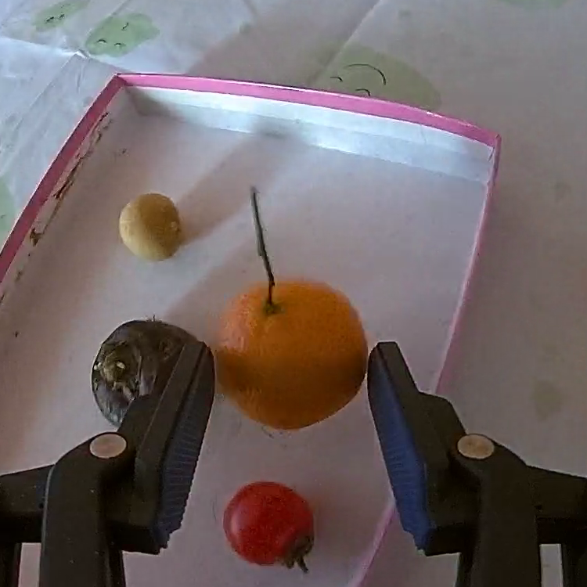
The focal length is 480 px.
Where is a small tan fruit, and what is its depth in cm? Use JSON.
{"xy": [149, 218], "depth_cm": 18.5}
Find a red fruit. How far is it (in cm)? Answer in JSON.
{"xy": [266, 515], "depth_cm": 12.5}
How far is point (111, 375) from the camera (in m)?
0.154
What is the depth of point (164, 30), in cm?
28.5
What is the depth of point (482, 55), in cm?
21.7
